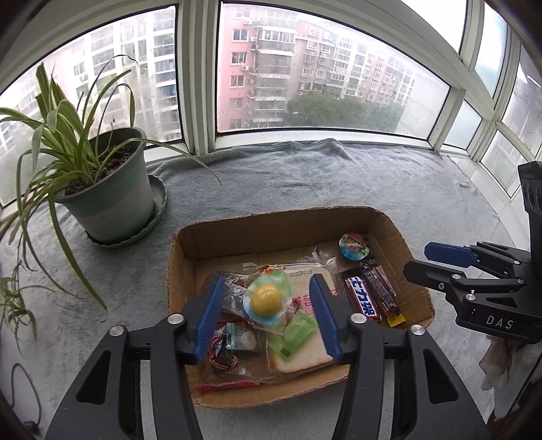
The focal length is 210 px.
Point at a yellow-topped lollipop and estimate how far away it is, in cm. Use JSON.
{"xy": [268, 300], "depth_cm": 16.3}
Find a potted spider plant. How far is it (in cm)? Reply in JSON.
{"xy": [108, 193], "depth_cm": 17.7}
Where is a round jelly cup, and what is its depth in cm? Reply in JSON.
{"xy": [353, 246], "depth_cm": 25.1}
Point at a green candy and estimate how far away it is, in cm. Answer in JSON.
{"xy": [298, 330], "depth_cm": 16.8}
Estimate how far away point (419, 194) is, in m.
0.402
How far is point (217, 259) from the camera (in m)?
0.244
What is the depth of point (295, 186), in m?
0.353
